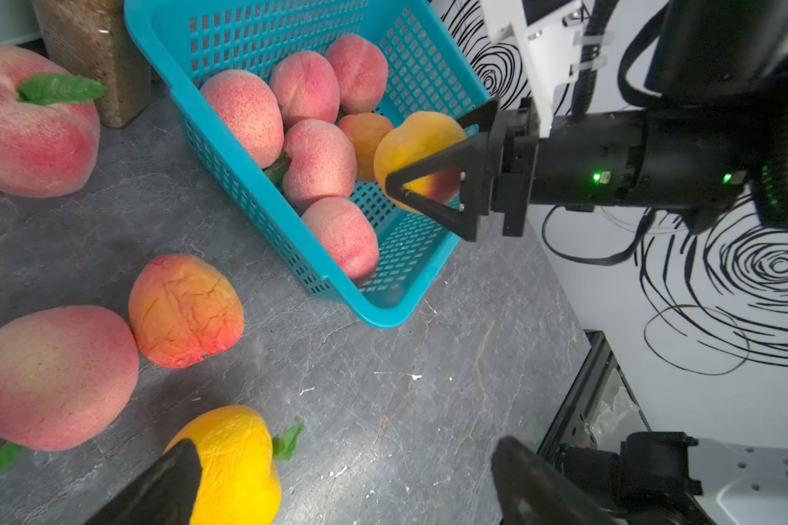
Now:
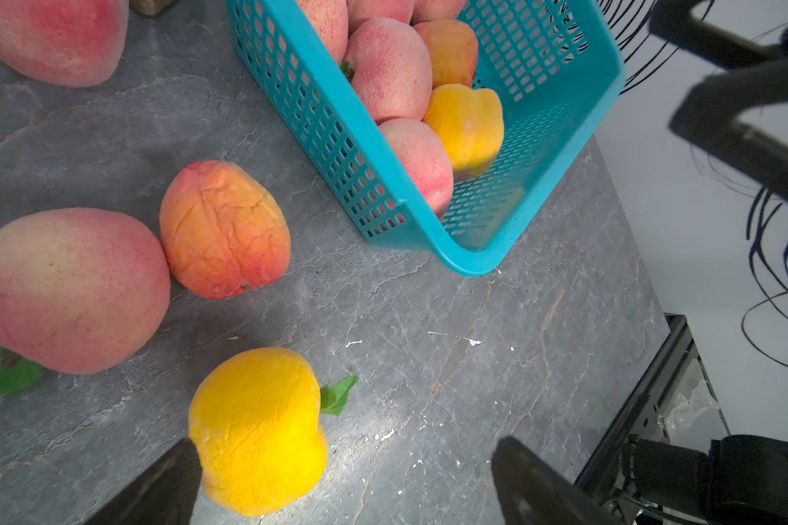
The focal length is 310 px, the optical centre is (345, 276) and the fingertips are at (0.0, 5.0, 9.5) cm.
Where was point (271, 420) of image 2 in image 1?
[228, 470]
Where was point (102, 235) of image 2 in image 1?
[82, 332]
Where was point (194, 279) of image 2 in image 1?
[160, 355]
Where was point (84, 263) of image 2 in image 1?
[68, 358]
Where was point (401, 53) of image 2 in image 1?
[326, 149]
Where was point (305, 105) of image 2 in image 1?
[248, 201]
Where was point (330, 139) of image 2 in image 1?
[269, 226]
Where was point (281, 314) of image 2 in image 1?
[240, 372]
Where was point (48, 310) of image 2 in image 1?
[38, 401]
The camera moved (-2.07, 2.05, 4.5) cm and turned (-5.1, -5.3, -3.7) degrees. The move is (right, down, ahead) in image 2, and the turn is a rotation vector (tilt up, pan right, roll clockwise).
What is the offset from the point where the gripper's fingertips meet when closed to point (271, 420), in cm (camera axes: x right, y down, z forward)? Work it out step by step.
In image 1: (228, 470)
Lens distortion: small
Corrected for the turn = (228, 470) rotated by (5.1, 5.3, 3.7) degrees = (254, 422)
Parallax in x = 254 - 271 = -17 px
Pixels from centre = 254 - 345 = -91 px
Depth = (focal length * move right - pixels from centre * move ahead) / parallax = (310 * (-2.07) - (-91) * 4.5) / (-17) = (-641.7 - (-409.5)) / (-17) = -232.2 / (-17) = 13.7 cm
Right of the camera ≈ -3.2 cm
Down from the camera ≈ 5.9 cm
Offset = (right, down, depth) - fingertips = (-3.2, 5.9, 13.7) - (0.0, 5.0, 9.5) = (-3.2, 0.9, 4.2) cm
Between the fingers? no
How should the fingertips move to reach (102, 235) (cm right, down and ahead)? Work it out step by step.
In image 1: (82, 332)
Lens distortion: small, but non-square pixels can throw off triangulation
Depth by eye ≈ 13.5 cm
Right of the camera = (x - centre x) * depth / focal length = (102 - 345) * 13.5 / 310 = -10.6 cm
Down from the camera = (y - centre y) * depth / focal length = (235 - 276) * 13.5 / 310 = -1.8 cm
Offset = (right, down, depth) - fingertips = (-10.6, -1.8, 13.5) - (0.0, 5.0, 9.5) = (-10.6, -6.8, 4.0) cm
Between the fingers? no
